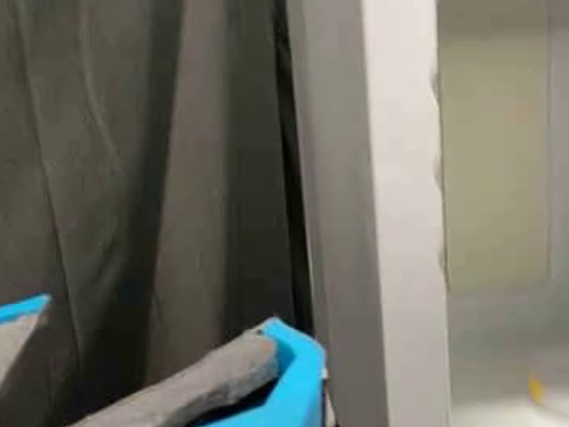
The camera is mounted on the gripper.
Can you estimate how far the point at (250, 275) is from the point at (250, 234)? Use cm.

4.2 centimetres.

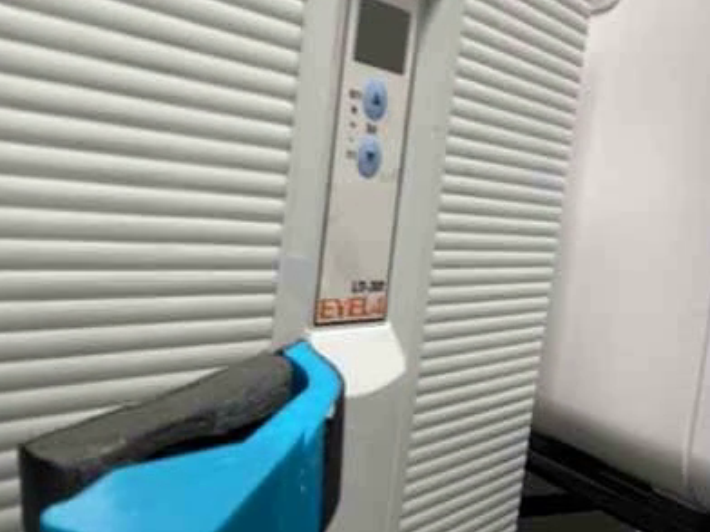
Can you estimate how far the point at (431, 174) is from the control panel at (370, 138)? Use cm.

3.7 centimetres.

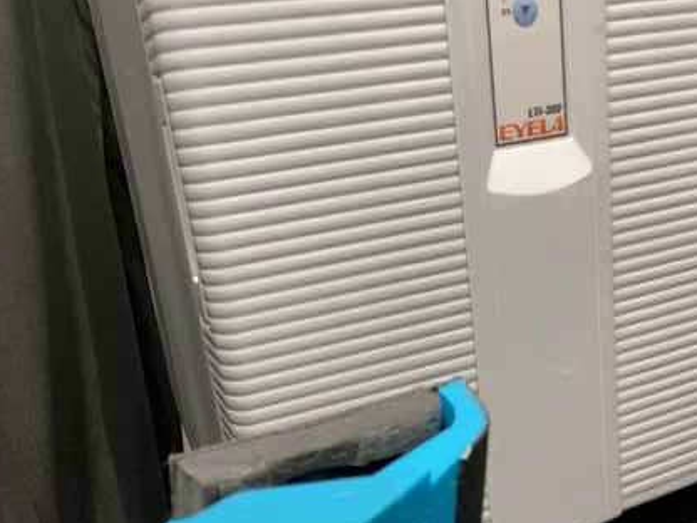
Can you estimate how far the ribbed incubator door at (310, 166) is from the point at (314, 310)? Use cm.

6.2 centimetres.

